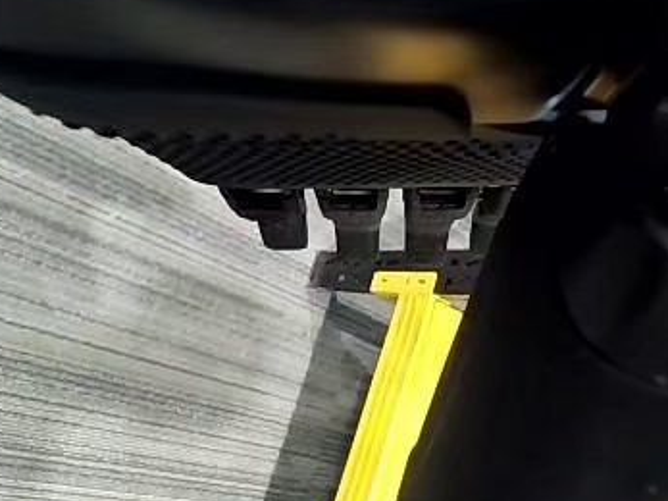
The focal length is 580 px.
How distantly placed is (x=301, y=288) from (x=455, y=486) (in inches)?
24.89

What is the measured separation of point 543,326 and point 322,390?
0.68 meters

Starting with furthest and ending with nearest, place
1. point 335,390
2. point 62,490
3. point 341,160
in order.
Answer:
point 335,390 → point 62,490 → point 341,160

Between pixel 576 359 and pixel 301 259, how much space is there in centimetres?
65.0

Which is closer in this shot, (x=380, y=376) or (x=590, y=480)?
(x=590, y=480)

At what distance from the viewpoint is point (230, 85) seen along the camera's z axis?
62 millimetres

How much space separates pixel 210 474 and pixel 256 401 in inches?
3.64

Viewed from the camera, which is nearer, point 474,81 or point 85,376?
point 474,81

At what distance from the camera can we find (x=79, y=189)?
1.894 ft

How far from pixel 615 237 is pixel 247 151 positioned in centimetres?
5.5

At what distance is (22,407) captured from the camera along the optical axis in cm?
54.7

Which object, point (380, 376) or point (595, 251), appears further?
point (380, 376)

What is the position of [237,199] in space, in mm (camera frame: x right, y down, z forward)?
(-28, -15, 183)

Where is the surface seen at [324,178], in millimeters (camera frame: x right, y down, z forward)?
(-1, -13, 109)

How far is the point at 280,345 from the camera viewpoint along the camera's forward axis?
694 millimetres

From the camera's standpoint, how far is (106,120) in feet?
0.24

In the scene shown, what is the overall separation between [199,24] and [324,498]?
2.444 feet

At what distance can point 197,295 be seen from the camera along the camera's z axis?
63.9 centimetres

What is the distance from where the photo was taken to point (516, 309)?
0.07m

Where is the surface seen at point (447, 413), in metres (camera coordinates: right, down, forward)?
(0.017, 0.025, 0.085)

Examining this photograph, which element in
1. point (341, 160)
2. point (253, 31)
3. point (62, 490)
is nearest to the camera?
point (253, 31)

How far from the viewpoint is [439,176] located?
10.5 cm

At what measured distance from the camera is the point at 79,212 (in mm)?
577
